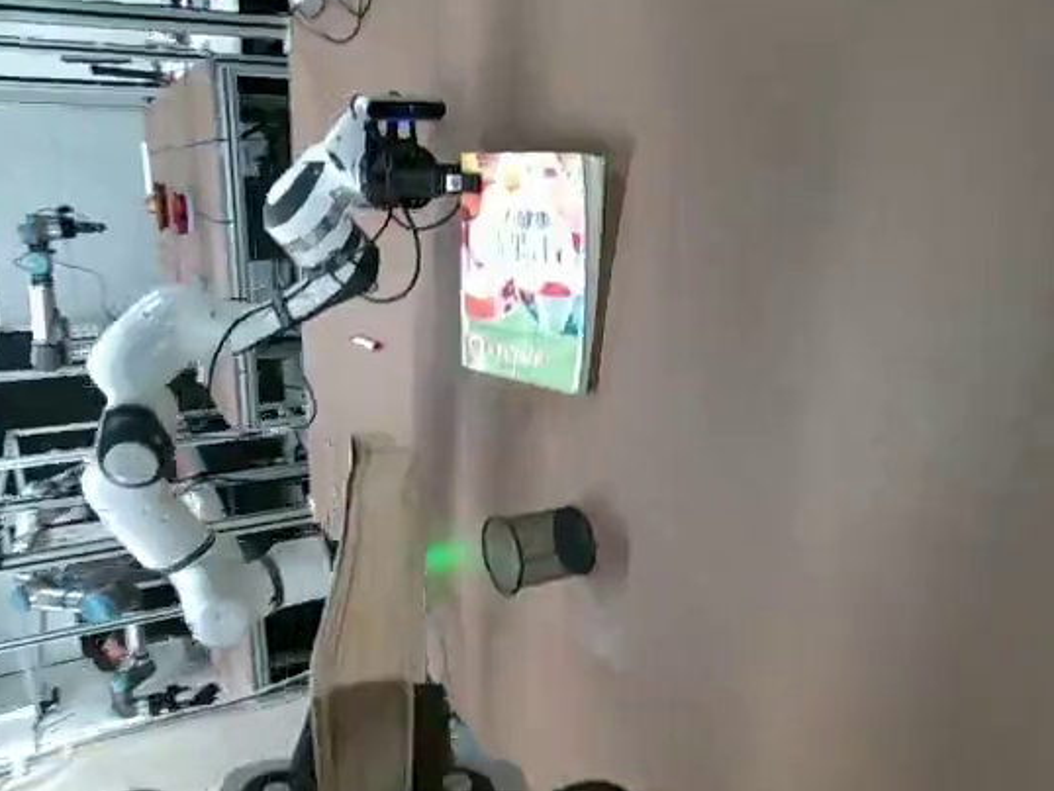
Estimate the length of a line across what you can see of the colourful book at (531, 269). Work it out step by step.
Physical size ≈ 25.2 cm
Edge pixels: (529, 382), (534, 152)
Size in the image = √((534 − 529)² + (382 − 152)²) = 230 px
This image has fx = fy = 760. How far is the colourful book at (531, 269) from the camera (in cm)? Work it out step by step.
Distance from the camera = focal length × physical size / size in the image = 760 × 25.2 / 230 = 83.3 cm
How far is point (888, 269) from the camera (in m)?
0.489
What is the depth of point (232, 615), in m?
1.208
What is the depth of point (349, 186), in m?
0.894
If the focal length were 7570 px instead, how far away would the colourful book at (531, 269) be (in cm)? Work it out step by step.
Distance from the camera = focal length × physical size / size in the image = 7570 × 25.2 / 230 = 829.4 cm
